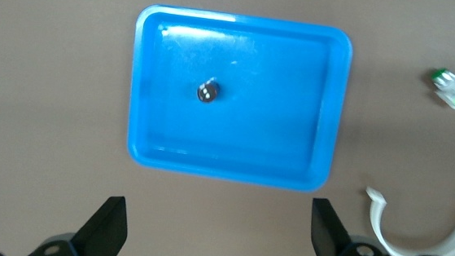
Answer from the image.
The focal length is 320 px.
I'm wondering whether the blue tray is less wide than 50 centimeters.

yes

